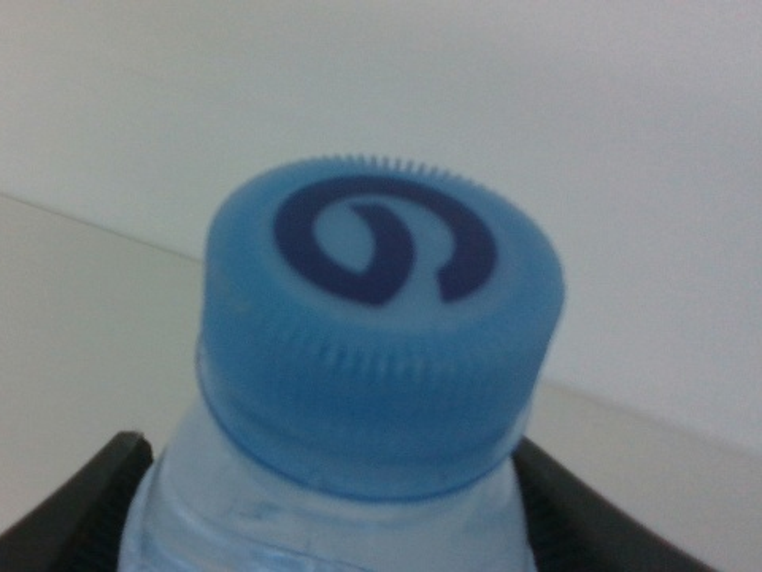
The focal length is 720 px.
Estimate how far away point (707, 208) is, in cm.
31.6
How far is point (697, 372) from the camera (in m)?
0.362
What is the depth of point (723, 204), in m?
0.312
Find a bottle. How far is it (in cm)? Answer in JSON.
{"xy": [383, 307], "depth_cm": 39.0}
